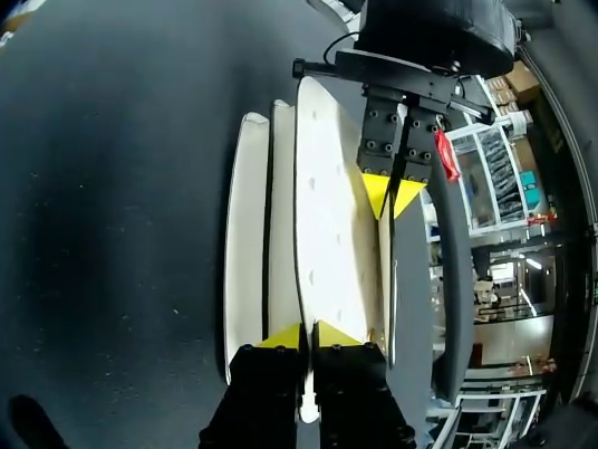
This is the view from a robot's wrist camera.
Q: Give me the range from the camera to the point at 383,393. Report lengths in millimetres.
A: 58mm, roughly.
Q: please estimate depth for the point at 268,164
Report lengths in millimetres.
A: Roughly 167mm from the viewpoint.
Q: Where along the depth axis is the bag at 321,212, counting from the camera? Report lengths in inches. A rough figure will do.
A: 5in.
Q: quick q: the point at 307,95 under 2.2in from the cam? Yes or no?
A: no
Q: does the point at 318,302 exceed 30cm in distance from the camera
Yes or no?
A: no
